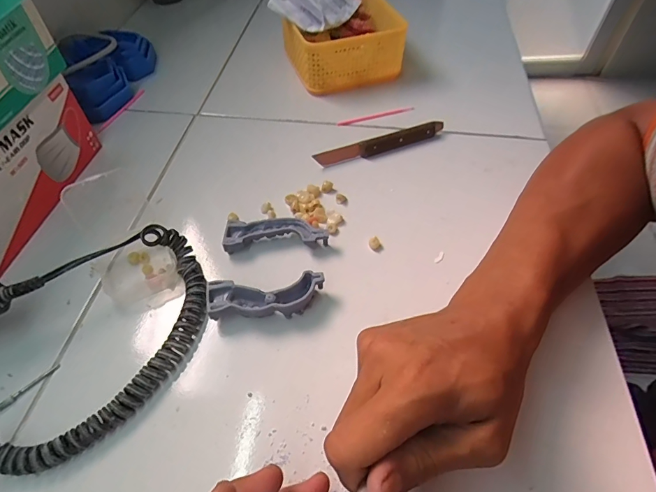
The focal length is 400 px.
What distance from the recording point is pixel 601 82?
5.460ft

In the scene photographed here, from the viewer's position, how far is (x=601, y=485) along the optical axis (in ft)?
0.806

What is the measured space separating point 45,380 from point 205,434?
0.124 meters

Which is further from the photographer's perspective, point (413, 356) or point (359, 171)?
point (359, 171)

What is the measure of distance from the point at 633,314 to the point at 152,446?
1258 mm

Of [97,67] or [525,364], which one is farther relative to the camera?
[97,67]

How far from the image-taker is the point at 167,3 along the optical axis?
2.085 ft

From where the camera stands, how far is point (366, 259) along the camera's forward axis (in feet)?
1.123

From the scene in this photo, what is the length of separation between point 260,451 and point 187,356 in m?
0.087

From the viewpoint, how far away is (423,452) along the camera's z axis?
0.640 feet

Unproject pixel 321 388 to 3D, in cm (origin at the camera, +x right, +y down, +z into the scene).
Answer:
(-0.4, 9.9, 27.6)

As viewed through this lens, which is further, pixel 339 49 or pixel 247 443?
pixel 339 49

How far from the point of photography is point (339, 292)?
32.3 cm

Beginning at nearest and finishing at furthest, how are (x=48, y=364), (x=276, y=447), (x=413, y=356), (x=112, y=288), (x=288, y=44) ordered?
1. (x=413, y=356)
2. (x=276, y=447)
3. (x=48, y=364)
4. (x=112, y=288)
5. (x=288, y=44)

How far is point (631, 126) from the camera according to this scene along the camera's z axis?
316mm

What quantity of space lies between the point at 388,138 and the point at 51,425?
1.205 ft

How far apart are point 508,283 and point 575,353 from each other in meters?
0.081

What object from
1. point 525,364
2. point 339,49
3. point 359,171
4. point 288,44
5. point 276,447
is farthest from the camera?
point 288,44

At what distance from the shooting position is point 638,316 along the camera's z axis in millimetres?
1084

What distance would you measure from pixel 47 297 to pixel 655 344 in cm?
132.3

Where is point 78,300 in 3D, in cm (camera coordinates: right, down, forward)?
(-20.0, 4.4, 32.0)

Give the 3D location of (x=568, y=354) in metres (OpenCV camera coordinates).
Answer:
(0.171, 0.077, 0.284)

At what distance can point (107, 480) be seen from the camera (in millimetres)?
246
